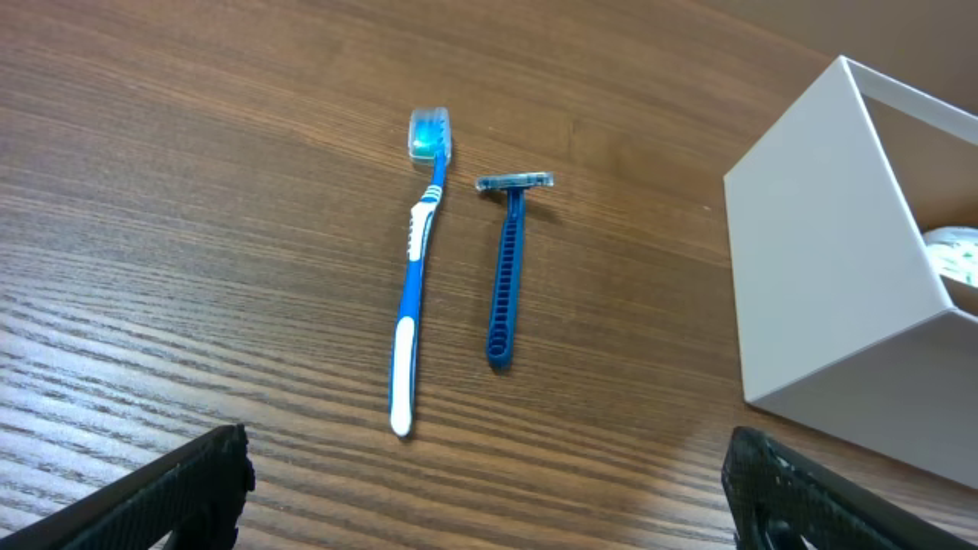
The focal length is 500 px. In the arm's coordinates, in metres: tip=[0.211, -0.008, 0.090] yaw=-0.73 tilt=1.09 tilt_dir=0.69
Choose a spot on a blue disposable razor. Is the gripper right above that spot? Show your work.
Blue disposable razor: pixel (514, 184)
Going straight down, the gripper lands at: (401, 529)
Error right in the image ≈ 0.042 m
Error up in the image ≈ 0.174 m
Image right, in the arm's axes = (cos(yaw), sin(yaw)) = (cos(-0.73), sin(-0.73)) = (0.745, -0.667)
Image up, in the arm's axes = (-sin(yaw), cos(yaw)) = (0.667, 0.745)
Move = error right × image right + error up × image up = 0.042 × (0.745, -0.667) + 0.174 × (0.667, 0.745) = (0.147, 0.102) m
Target = tip + move = (0.211, -0.008) + (0.147, 0.102) = (0.358, 0.094) m
Distance to move = √(0.147² + 0.102²) = 0.179 m
Lined up (within 0.02 m)? 0.179 ≥ 0.02, so no
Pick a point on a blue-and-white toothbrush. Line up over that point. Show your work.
Blue-and-white toothbrush: pixel (430, 136)
Going straight down, the gripper lands at: (401, 529)
Error right in the image ≈ -0.007 m, ignoring height (the point only appears right of the landing spot because of the viewpoint)
Error up in the image ≈ 0.199 m
Image right, in the arm's axes = (cos(yaw), sin(yaw)) = (cos(-0.73), sin(-0.73)) = (0.745, -0.667)
Image up, in the arm's axes = (-sin(yaw), cos(yaw)) = (0.667, 0.745)
Move = error right × image right + error up × image up = -0.007 × (0.745, -0.667) + 0.199 × (0.667, 0.745) = (0.128, 0.153) m
Target = tip + move = (0.211, -0.008) + (0.128, 0.153) = (0.339, 0.145) m
Distance to move = √(0.128² + 0.153²) = 0.199 m
Lined up already (within 0.02 m)? 0.199 ≥ 0.02, so no
